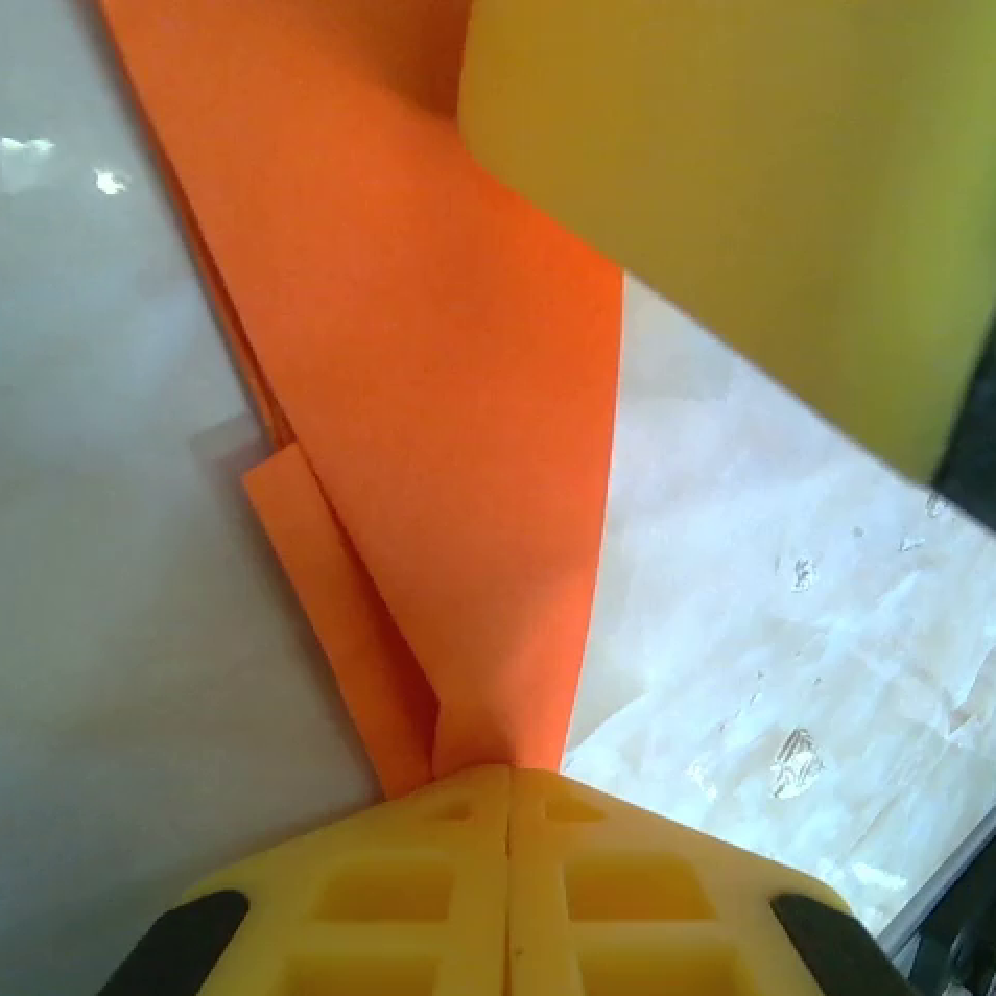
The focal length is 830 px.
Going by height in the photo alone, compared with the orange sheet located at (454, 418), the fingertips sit lower.
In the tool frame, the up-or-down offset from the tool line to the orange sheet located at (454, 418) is 1.9 in up.
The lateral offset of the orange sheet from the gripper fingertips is 0.2 in to the left.
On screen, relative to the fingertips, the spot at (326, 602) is higher.
